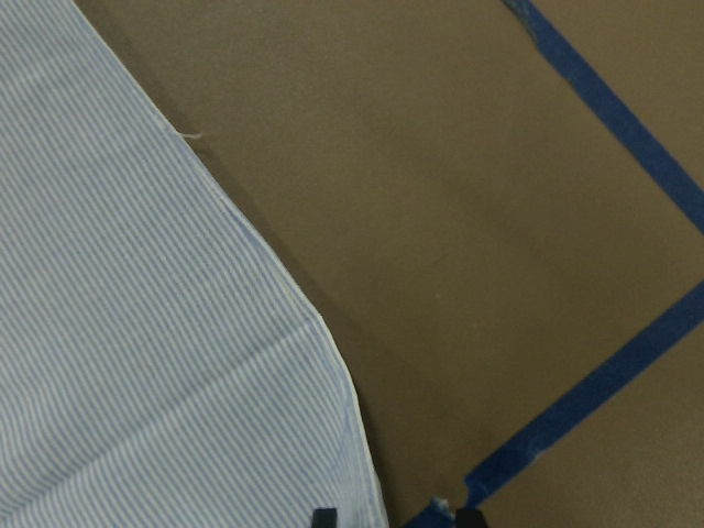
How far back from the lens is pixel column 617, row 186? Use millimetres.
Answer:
175 millimeters
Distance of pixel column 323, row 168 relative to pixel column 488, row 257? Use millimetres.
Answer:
66 millimeters
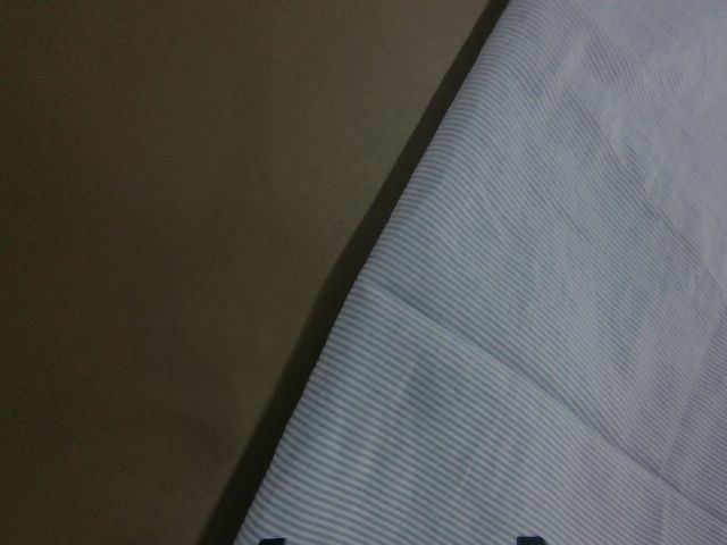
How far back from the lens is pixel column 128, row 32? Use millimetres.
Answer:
158 millimeters
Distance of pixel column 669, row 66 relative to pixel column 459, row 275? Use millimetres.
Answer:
178 millimeters
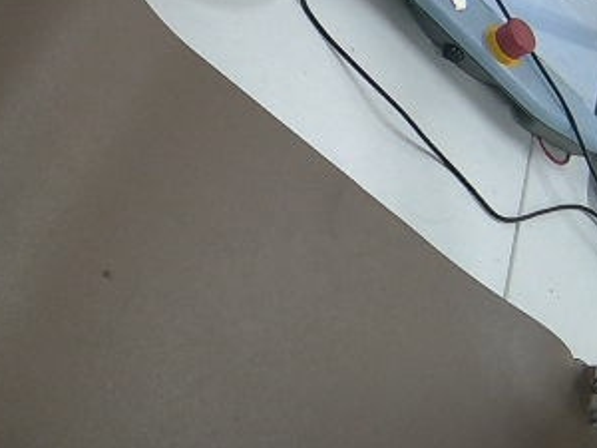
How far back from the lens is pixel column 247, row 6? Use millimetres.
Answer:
590 millimeters
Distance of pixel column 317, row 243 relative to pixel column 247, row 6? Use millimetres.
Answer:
246 millimeters
